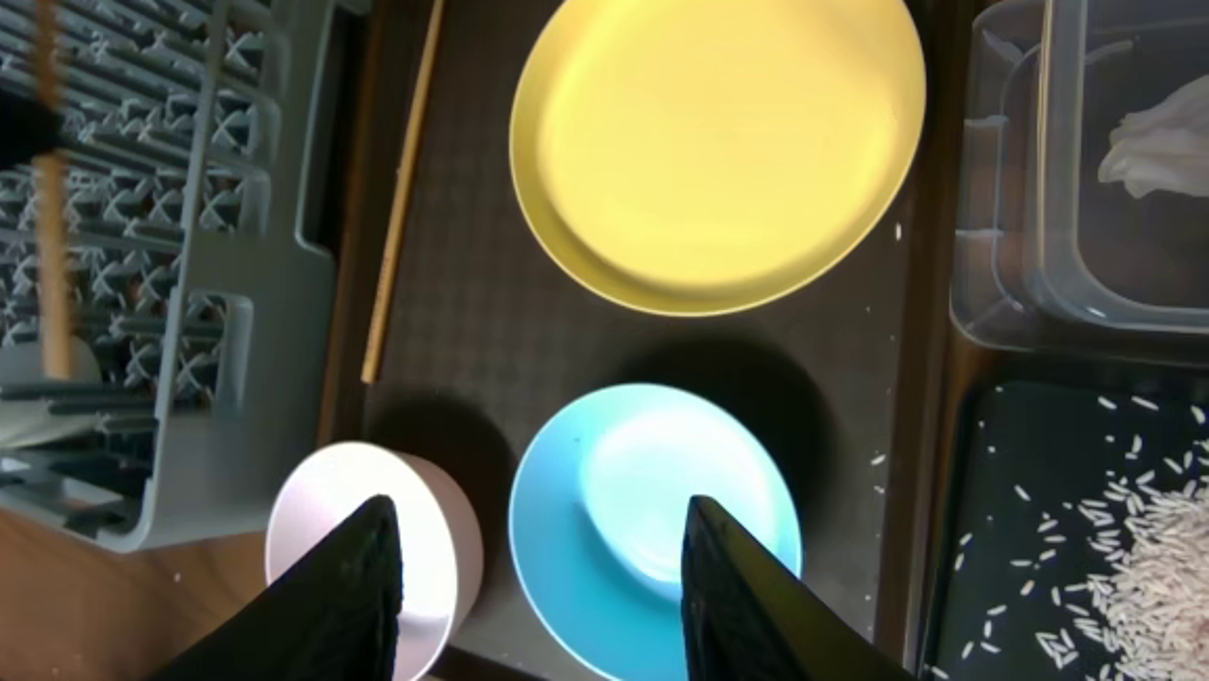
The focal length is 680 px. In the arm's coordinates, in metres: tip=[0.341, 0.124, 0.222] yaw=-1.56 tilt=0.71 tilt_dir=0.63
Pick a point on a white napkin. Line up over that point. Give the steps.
White napkin: pixel (1155, 160)
Spot straight below the gripper: (757, 450)
Error right in the picture ≈ 0.129 m
Error up in the picture ≈ 0.099 m
Picture right, in the arm's axes = (cos(yaw), sin(yaw)) = (cos(-1.56), sin(-1.56)) = (0.011, -1.000)
Picture up, in the arm's axes = (-sin(yaw), cos(yaw)) = (1.000, 0.011)
Move = error right * picture right + error up * picture up = 0.129 * (0.011, -1.000) + 0.099 * (1.000, 0.011) = (0.100, -0.128) m
Target = tip + move = (0.341, 0.124) + (0.100, -0.128) = (0.441, -0.004) m
Length of the move = sqrt(0.100^2 + (-0.128)^2) = 0.162 m
Already lined up (within 0.02 m)? 0.162 >= 0.02, so no
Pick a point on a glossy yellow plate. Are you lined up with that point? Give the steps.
Glossy yellow plate: pixel (717, 118)
Spot straight below the gripper: (757, 450)
Error right in the picture ≈ -0.016 m
Error up in the picture ≈ 0.151 m
Picture right, in the arm's axes = (cos(yaw), sin(yaw)) = (cos(-1.56), sin(-1.56)) = (0.011, -1.000)
Picture up, in the arm's axes = (-sin(yaw), cos(yaw)) = (1.000, 0.011)
Move = error right * picture right + error up * picture up = -0.016 * (0.011, -1.000) + 0.151 * (1.000, 0.011) = (0.151, 0.018) m
Target = tip + move = (0.341, 0.124) + (0.151, 0.018) = (0.492, 0.142) m
Length of the move = sqrt(0.151^2 + 0.018^2) = 0.152 m
Lined up (within 0.02 m)? 0.152 >= 0.02, so no
